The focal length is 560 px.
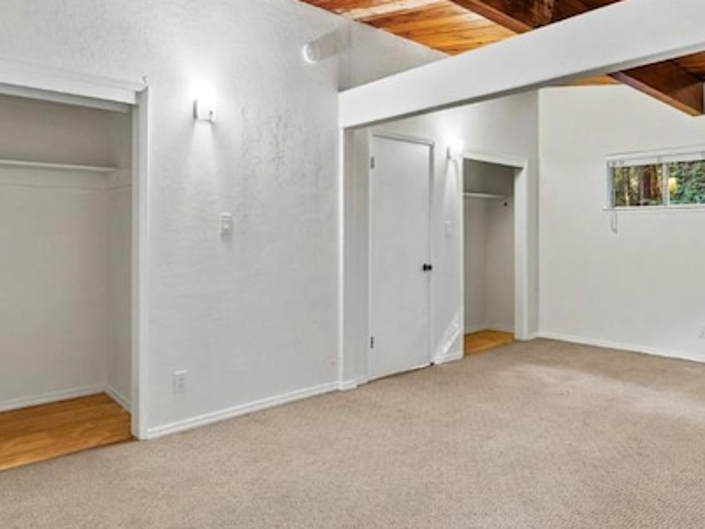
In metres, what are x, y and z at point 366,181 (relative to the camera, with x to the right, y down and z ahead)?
(0.11, -0.67, 4.48)

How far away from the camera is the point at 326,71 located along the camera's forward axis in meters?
4.09

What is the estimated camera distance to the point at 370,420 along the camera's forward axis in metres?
3.63

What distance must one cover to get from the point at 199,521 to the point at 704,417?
3.30 m

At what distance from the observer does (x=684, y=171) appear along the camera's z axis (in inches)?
223

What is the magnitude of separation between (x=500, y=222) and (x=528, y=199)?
659mm

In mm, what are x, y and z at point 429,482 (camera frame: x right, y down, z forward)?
(365, 1044, 2774)

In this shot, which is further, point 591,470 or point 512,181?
point 512,181

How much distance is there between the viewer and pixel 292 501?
8.34 ft

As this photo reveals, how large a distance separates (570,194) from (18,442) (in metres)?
5.75

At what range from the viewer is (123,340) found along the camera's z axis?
392 centimetres

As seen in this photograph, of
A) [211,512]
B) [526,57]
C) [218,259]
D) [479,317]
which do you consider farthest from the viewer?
[479,317]

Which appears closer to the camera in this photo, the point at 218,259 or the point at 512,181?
the point at 218,259

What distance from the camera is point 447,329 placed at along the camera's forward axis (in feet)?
17.7

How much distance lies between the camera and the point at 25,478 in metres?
2.68

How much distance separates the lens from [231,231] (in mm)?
3574

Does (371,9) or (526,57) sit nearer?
(526,57)

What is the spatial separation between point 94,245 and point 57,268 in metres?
0.31

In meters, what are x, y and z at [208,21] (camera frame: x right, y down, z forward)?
(-0.91, -1.52, 3.39)

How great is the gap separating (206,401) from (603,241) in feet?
15.2

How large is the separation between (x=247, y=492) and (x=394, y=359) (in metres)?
2.38

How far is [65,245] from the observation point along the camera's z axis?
399 centimetres

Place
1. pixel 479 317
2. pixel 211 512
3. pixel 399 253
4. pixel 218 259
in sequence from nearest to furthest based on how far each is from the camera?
1. pixel 211 512
2. pixel 218 259
3. pixel 399 253
4. pixel 479 317
